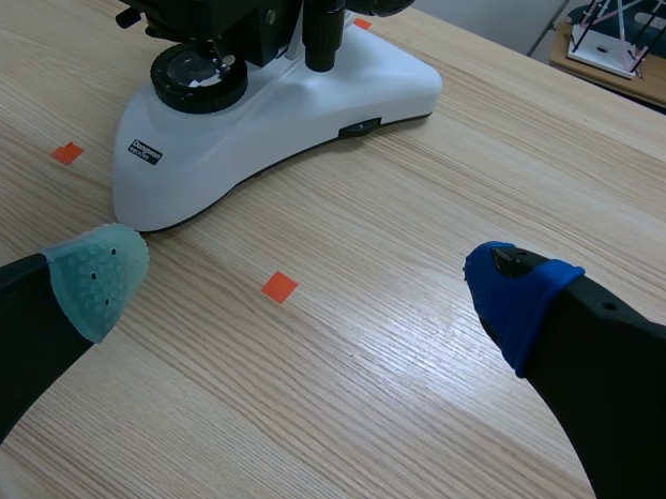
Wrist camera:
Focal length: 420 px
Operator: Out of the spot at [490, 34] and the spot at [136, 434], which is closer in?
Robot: spot at [136, 434]
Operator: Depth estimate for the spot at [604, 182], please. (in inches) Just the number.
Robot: 15.2
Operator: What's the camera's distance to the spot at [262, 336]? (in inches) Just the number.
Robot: 11.3
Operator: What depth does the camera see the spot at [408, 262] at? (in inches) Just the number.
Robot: 12.8
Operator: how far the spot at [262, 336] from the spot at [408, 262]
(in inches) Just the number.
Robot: 4.9
